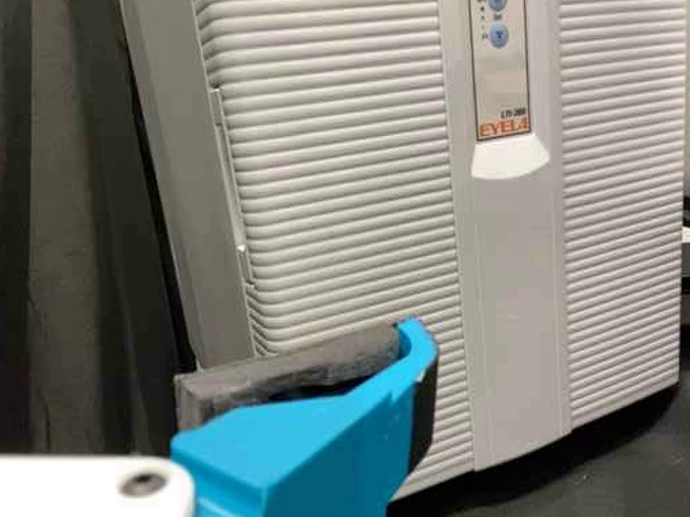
Does the spot at pixel (543, 200) fall at a range of less than 82 cm from the camera? Return a boolean.
True

At what distance from the camera does the spot at pixel (225, 276) appear? Tell me briefly.
Estimated at 37.0 cm.

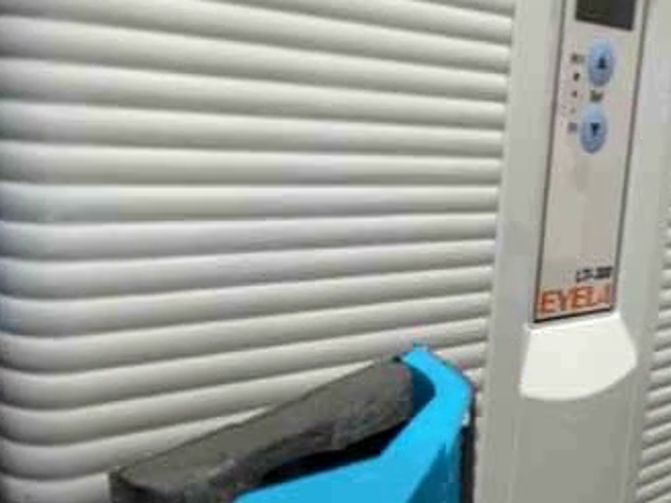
Does the spot at pixel (123, 307) fall at a range of less than 44 cm from the camera? Return a boolean.
True

At what distance from the camera does the spot at pixel (579, 113) appear? Tell me briefly.
Estimated at 25.3 cm.

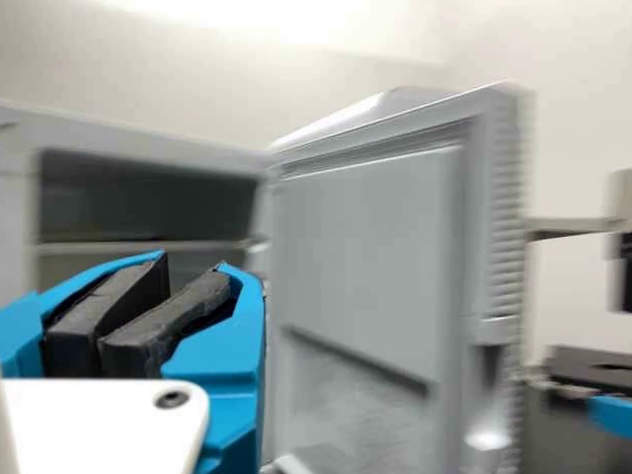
Does the spot at pixel (156, 26) fall at a range of less than 64 cm from the camera? Return a boolean.
False

At what distance from the camera does the spot at pixel (7, 18) appear? Tell me briefly.
Estimated at 90.6 cm.

